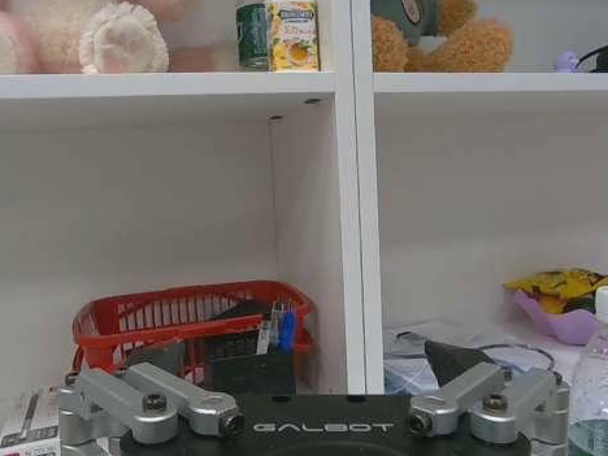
<question>What distance is the spot at pixel (x=99, y=242) from the camera at, in mm? Return JSON.</question>
<answer>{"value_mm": 630}</answer>
<question>How much extra depth does the spot at pixel (x=530, y=203) have over the spot at pixel (x=151, y=82), in mm? Return JSON.</question>
<answer>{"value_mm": 425}</answer>
<question>Say how far the spot at pixel (x=604, y=224) is from the spot at pixel (x=151, y=82). I need it in mm. Return JSON.</question>
<answer>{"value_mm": 802}</answer>
<question>Is the spot at pixel (x=282, y=100) set back farther from the camera than the spot at pixel (x=4, y=263)? Return JSON.</question>
<answer>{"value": false}</answer>
<question>I'm trying to figure out if the spot at pixel (x=604, y=224) or the spot at pixel (x=599, y=107) is closer to the camera. Which? Return JSON.</question>
<answer>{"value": "spot at pixel (x=599, y=107)"}</answer>
<question>What's the as-the-crow-flies distance from the spot at pixel (x=530, y=203) to the spot at pixel (x=282, y=100), in mm? Return JSON.</question>
<answer>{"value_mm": 520}</answer>
<question>Tell me how far it is between the spot at pixel (x=99, y=242) and the spot at pixel (x=4, y=263). I need it in mm. Return JSON.</question>
<answer>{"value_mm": 112}</answer>
